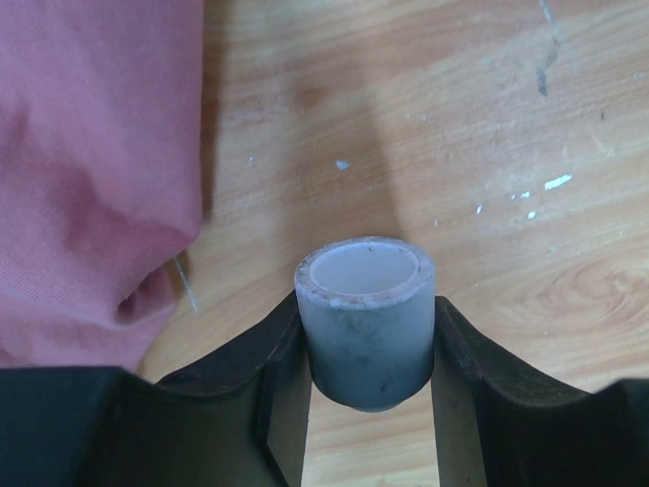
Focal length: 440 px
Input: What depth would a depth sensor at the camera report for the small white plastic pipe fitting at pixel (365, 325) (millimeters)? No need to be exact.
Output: 97 mm
